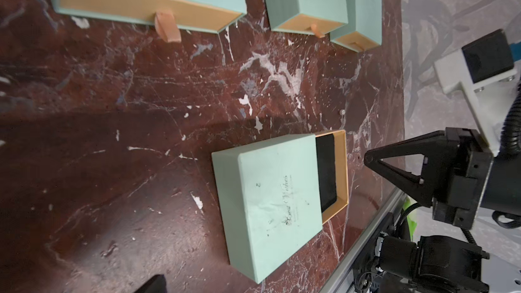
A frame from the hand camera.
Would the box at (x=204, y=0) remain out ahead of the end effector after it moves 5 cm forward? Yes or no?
yes
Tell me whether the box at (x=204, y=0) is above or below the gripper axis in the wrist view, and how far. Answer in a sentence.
In the gripper frame, the vertical correction needed to align with the box at (x=204, y=0) is 11.0 cm up.
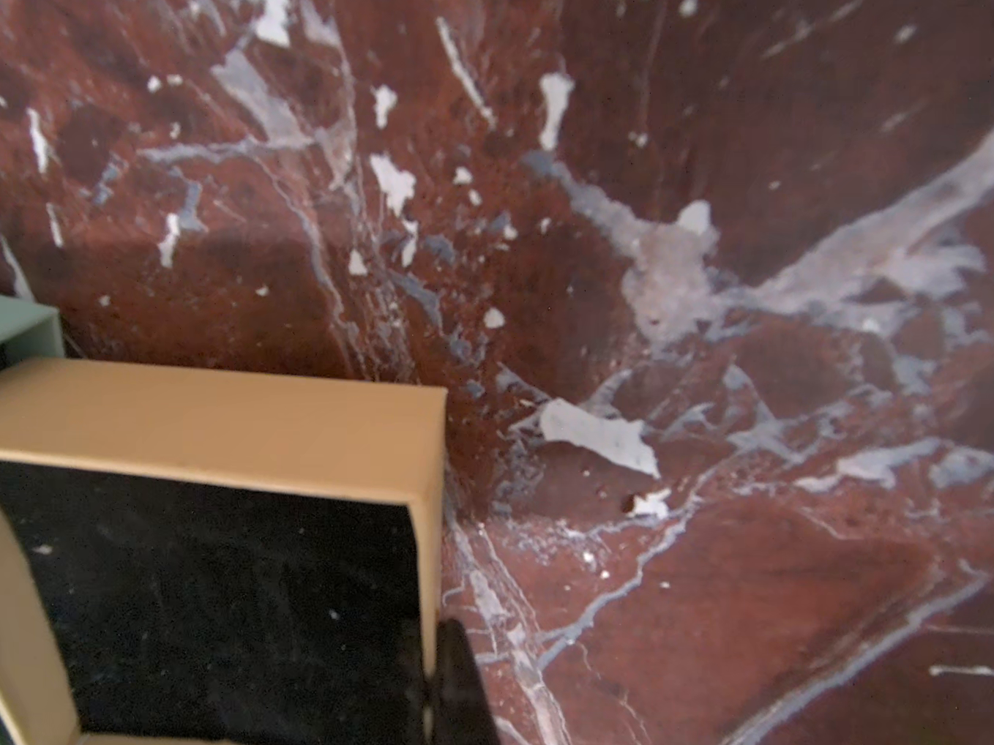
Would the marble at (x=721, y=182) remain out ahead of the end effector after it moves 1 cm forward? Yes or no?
yes
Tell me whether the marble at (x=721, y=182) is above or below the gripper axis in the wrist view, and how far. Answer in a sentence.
In the gripper frame, the vertical correction needed to align with the marble at (x=721, y=182) is 7.6 cm up.
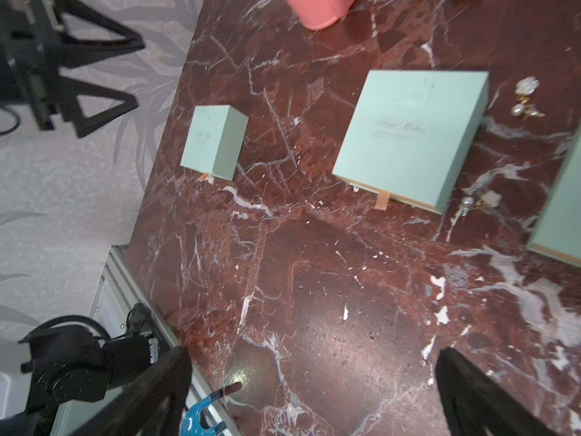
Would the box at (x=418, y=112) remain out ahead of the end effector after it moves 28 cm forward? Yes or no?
no
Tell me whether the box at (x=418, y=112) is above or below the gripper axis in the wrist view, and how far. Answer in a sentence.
In the gripper frame, the vertical correction needed to align with the box at (x=418, y=112) is 6.7 cm up.
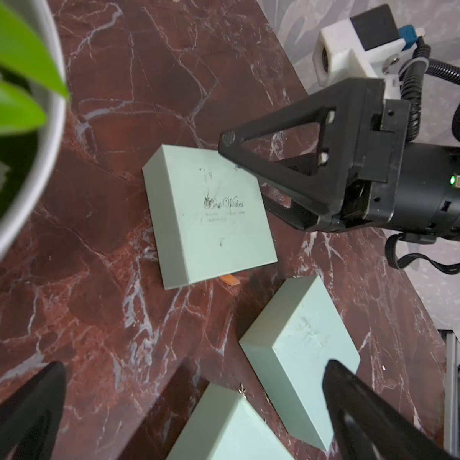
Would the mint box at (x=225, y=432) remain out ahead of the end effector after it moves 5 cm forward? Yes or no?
no
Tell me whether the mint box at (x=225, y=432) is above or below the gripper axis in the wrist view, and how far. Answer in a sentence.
In the gripper frame, the vertical correction needed to align with the mint box at (x=225, y=432) is 8.2 cm down.
